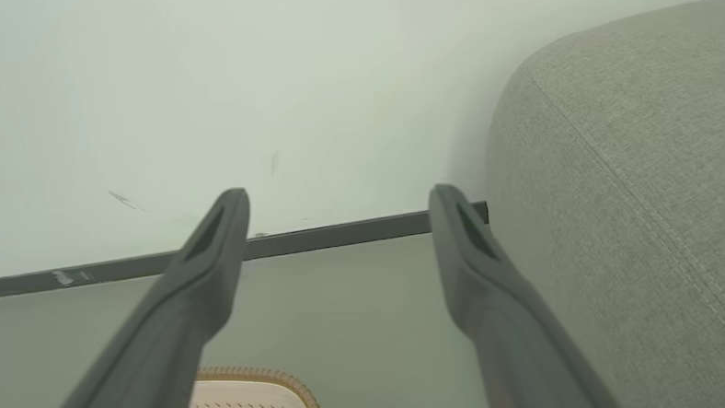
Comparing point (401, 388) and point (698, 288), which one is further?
point (401, 388)

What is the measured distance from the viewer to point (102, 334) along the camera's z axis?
0.673 m

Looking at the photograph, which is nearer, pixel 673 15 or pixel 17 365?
pixel 673 15

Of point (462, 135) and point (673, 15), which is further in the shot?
point (462, 135)

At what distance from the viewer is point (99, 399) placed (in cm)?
5.8

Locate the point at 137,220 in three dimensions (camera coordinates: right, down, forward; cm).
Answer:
(-34.7, 2.6, 67.5)

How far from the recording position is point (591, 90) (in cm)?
34.9

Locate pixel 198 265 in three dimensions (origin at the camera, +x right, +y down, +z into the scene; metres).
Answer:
(-0.029, 0.011, 0.080)

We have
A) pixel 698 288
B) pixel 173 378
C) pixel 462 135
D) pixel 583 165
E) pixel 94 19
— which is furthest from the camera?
pixel 462 135

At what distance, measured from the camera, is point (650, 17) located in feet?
1.329

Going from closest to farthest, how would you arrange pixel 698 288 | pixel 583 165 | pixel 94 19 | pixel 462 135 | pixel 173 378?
1. pixel 173 378
2. pixel 698 288
3. pixel 583 165
4. pixel 94 19
5. pixel 462 135

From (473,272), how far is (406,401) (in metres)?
0.495

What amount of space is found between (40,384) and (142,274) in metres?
0.214

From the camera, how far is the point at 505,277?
0.260 feet

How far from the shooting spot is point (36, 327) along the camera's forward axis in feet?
2.312

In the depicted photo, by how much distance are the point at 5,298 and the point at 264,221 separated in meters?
0.533

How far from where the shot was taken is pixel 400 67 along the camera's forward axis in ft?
1.742

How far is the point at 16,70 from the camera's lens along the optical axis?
0.508m

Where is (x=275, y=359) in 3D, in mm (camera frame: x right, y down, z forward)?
(-112, 201, 589)

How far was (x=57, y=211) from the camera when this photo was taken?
659mm

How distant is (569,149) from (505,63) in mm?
234

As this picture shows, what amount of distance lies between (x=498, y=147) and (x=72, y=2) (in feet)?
1.583

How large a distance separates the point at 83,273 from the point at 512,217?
27.84 inches
